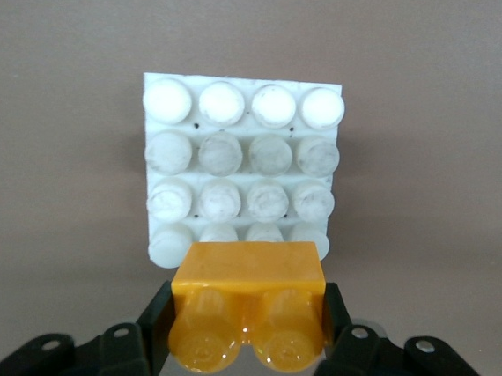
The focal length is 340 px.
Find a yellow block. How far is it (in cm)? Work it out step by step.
Position in the image: (243, 292)
Edge pixels: (176, 307), (321, 307)
Size in pixels = 321 - 176 = 145 px
Physical size ~ 5.8 cm
Depth = focal length * physical size / size in pixels = 340 * 5.8 / 145 = 13.6 cm
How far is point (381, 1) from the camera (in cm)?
22.6
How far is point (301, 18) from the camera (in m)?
0.220
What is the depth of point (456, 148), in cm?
26.3
